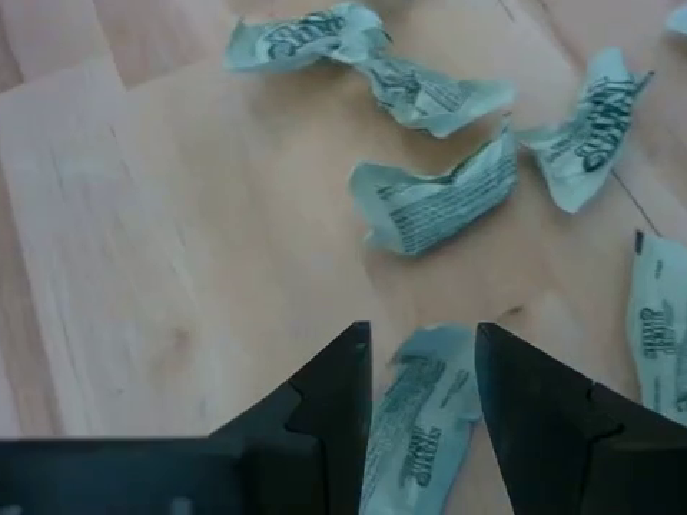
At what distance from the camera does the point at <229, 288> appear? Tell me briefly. Depth: 5.1 inches.
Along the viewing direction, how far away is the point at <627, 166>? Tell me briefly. 5.0 inches from the camera.
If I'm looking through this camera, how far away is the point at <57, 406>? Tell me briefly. About 4.9 inches from the camera.
